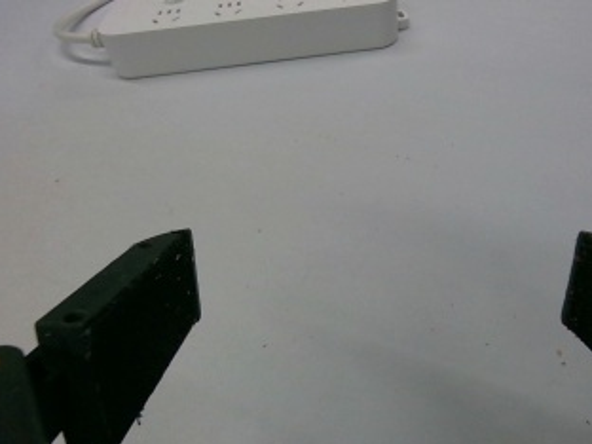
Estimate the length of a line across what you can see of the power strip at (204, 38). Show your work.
True size ≈ 19.7 cm
Edge pixels: (97, 38), (395, 38)
Size in the image = 395 - 97 = 298 px
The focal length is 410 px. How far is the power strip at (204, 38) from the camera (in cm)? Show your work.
Distance from the camera = focal length × true size / size in the image = 410 × 19.7 / 298 = 27.1 cm
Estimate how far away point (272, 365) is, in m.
0.139
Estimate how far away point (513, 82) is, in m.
0.245
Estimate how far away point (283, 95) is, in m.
0.255
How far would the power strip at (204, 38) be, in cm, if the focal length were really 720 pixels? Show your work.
Distance from the camera = focal length × true size / size in the image = 720 × 19.7 / 298 = 47.6 cm
